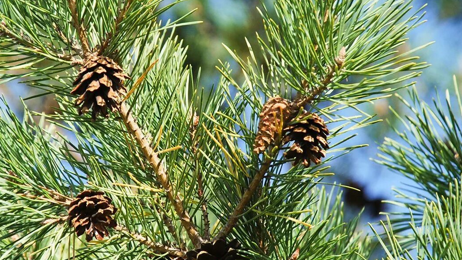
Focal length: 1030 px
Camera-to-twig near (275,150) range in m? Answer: 0.614 m
